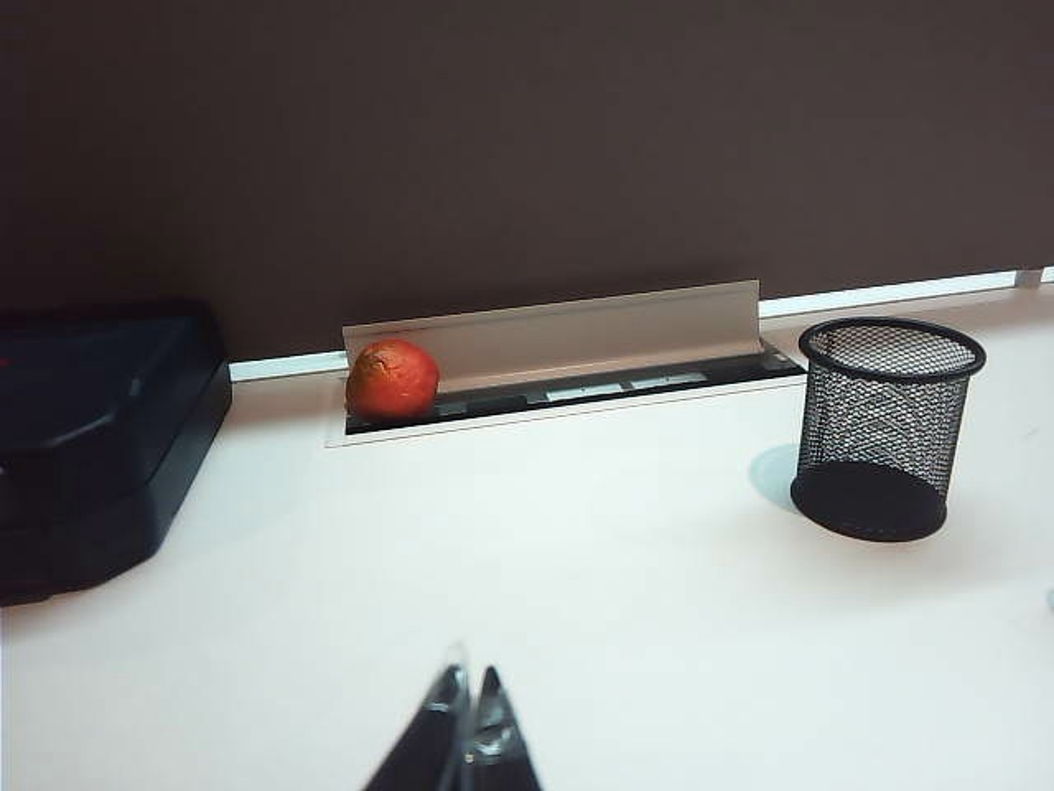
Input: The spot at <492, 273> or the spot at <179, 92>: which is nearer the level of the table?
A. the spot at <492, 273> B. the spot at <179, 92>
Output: A
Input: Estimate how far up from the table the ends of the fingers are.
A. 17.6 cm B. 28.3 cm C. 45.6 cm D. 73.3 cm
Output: A
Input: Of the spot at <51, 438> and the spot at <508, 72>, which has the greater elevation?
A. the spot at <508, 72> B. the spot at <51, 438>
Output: A
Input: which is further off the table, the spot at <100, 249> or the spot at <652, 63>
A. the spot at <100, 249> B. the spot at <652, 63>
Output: B
